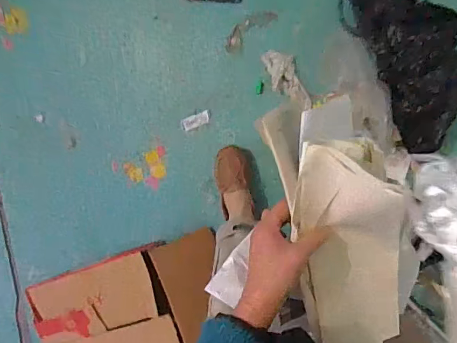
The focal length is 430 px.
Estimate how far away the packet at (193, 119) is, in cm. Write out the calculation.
Opposite edges: (181, 127), (210, 115)
True span ≈ 8.2 cm
Span in pixels = √((210 - 181)² + (127 - 115)²) = 31 px
Distance from the camera = focal length · true span / span in pixels = 430 · 8.2 / 31 = 113.7 cm
